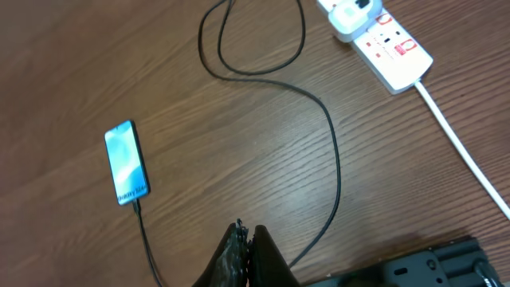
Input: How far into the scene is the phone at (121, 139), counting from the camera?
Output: About 52.2 centimeters.
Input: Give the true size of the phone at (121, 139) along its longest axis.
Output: About 15.5 centimeters.
